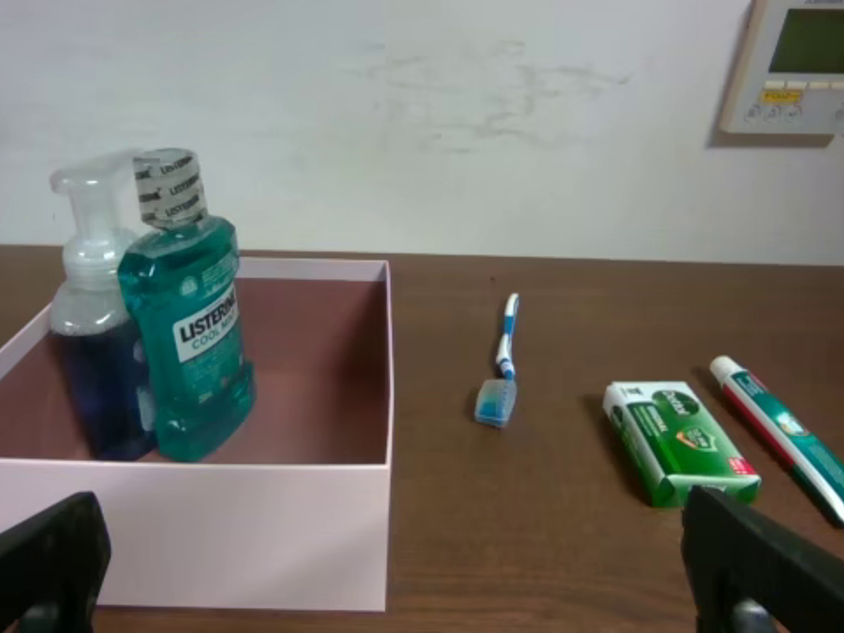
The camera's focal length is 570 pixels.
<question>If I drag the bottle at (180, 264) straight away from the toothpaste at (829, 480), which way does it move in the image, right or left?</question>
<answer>Left.</answer>
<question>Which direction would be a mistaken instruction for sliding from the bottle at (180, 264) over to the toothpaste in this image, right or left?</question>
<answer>Left.</answer>
